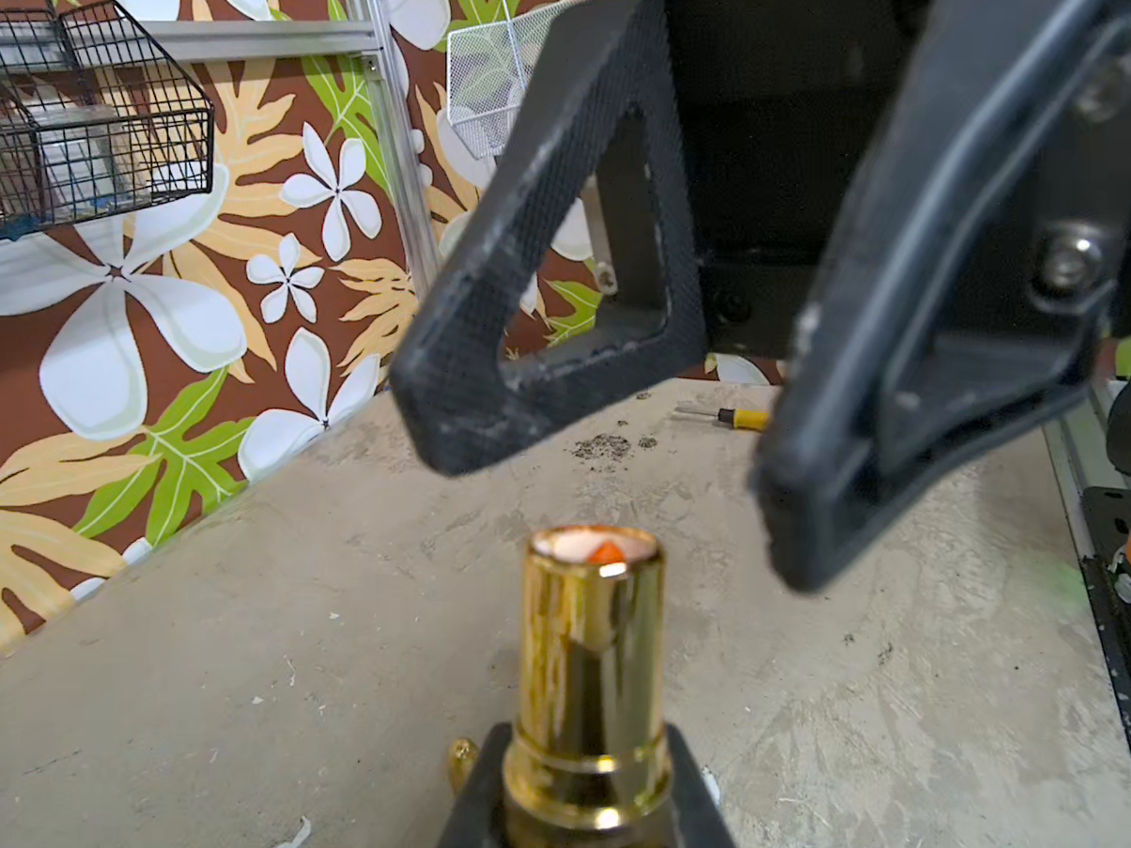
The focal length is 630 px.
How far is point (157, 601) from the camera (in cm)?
51.0
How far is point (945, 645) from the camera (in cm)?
37.5
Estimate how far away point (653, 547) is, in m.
0.07
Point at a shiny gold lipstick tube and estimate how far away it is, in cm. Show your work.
Location: (586, 763)
Edge pixels: (506, 751), (668, 751)
Apparent size = 668 - 506 = 162 px
Actual size ≈ 1.8 cm
Depth = focal length × actual size / apparent size = 630 × 1.8 / 162 = 7.0 cm
